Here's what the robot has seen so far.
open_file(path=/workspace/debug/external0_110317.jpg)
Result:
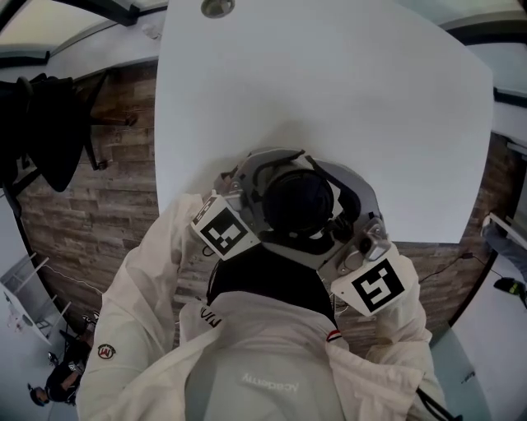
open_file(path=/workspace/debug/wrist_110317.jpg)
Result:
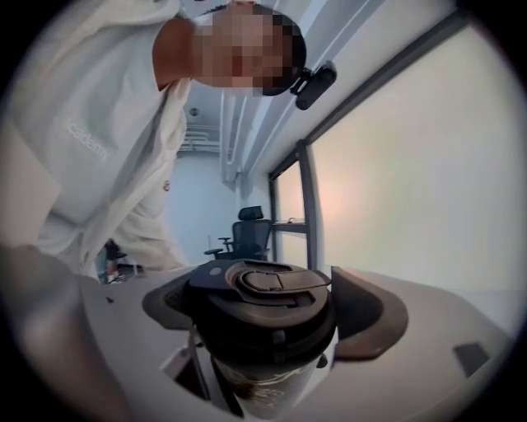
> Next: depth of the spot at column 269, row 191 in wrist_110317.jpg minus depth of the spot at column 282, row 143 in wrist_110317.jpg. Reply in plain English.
Around 82 centimeters deeper.
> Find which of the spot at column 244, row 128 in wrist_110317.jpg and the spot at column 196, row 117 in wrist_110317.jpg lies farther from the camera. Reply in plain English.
I think the spot at column 196, row 117 in wrist_110317.jpg.
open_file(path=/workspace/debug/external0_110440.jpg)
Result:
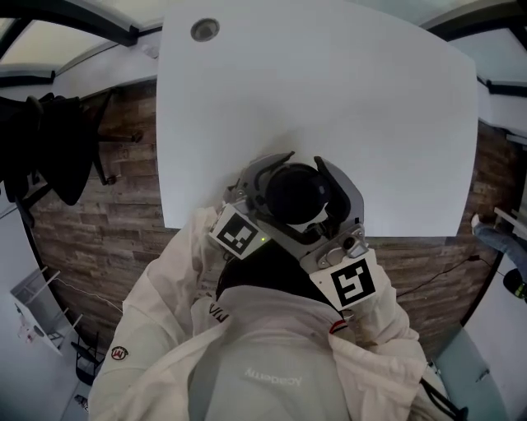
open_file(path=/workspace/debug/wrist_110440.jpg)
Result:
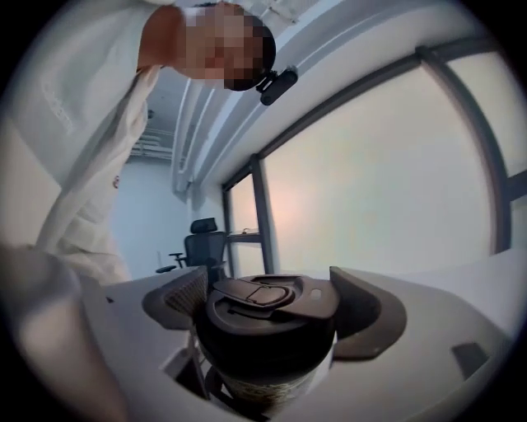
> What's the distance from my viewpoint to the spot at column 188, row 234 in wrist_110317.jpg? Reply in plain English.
Approximately 256 centimeters.
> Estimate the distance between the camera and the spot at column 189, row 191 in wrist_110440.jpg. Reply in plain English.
About 224 centimeters from the camera.
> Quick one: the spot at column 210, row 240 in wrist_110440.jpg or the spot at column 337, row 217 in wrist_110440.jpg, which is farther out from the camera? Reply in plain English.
The spot at column 210, row 240 in wrist_110440.jpg is deeper.
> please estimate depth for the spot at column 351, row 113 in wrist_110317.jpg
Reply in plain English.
About 70 centimeters.
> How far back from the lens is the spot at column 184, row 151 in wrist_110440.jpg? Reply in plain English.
199 centimeters from the camera.
